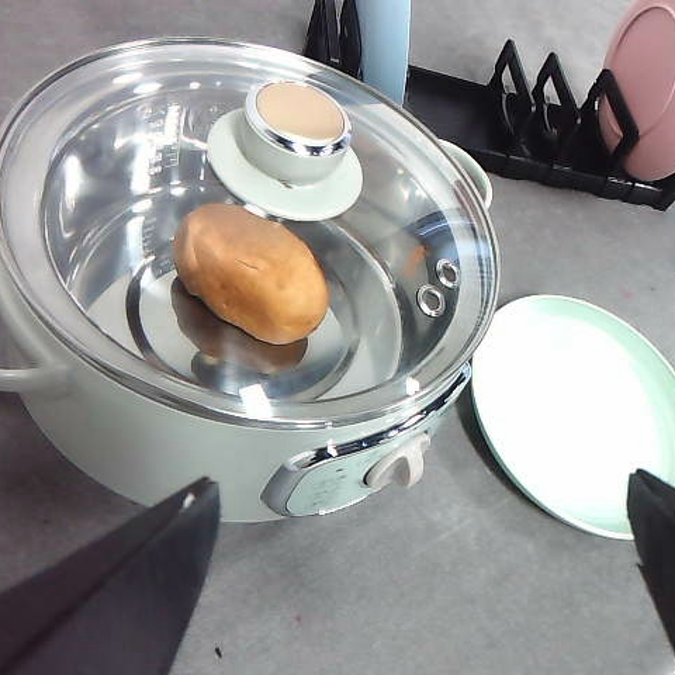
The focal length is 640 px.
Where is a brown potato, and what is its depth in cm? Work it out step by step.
Position in the image: (251, 272)
Edges: (178, 230), (325, 314)
Size in the image = √((325 − 178)² + (314 − 230)²) = 169 px
Real size ≈ 9.0 cm
Depth = focal length × real size ÷ size in the image = 640 × 9.0 ÷ 169 = 34.1 cm
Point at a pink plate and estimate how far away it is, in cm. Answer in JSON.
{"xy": [665, 79], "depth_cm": 59.9}
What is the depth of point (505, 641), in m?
0.388
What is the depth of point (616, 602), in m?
0.431
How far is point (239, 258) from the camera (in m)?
0.339
